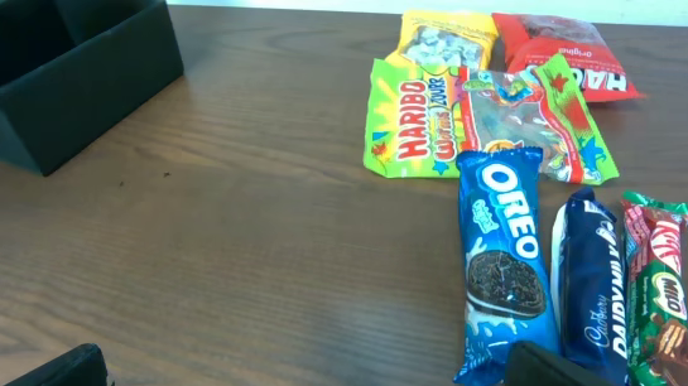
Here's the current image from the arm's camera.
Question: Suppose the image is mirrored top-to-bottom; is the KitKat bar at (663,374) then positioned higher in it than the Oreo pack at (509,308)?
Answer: yes

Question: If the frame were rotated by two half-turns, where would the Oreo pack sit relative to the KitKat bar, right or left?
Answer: left

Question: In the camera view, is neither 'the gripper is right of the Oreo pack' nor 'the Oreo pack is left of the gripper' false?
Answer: no

